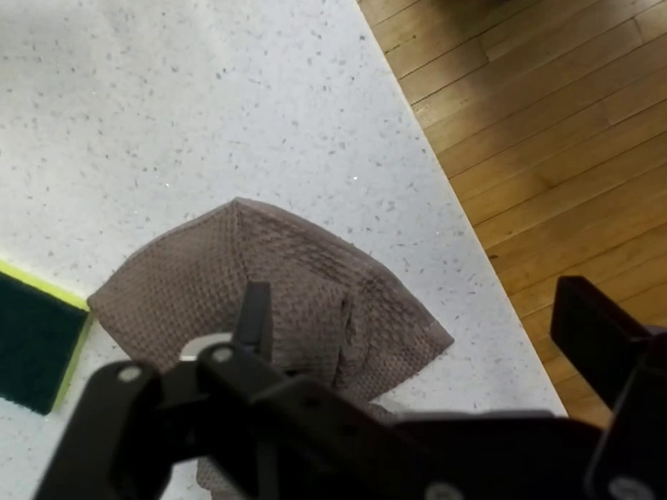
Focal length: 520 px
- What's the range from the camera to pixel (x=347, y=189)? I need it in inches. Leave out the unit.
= 10.9
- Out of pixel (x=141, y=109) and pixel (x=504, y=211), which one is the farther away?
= pixel (x=504, y=211)
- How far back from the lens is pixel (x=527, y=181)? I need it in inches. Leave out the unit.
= 45.3
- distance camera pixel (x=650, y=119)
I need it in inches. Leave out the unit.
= 43.3
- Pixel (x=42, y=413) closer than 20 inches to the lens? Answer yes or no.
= yes
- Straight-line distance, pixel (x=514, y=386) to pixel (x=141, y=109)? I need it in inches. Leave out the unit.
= 10.0
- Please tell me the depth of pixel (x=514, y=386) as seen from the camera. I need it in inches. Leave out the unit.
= 11.7
